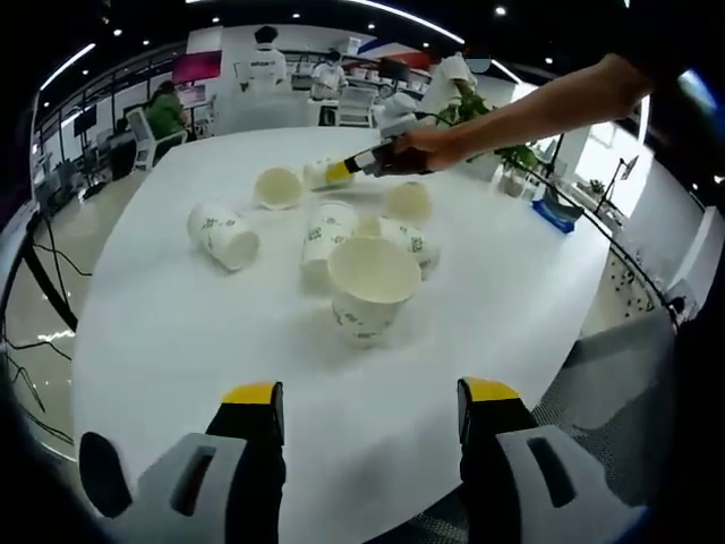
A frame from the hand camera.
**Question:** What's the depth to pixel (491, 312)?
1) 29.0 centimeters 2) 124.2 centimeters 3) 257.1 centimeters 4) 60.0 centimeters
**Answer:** 1

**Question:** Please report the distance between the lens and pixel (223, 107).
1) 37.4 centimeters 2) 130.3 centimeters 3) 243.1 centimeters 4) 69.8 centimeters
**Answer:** 4

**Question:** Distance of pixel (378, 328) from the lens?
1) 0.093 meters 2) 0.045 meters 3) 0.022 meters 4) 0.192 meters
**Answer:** 4

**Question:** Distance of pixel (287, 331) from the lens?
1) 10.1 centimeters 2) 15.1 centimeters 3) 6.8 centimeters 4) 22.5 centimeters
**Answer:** 4

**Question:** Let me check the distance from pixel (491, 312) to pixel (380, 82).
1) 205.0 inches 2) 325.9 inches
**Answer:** 1

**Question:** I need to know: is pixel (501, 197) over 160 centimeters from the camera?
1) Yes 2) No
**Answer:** 2

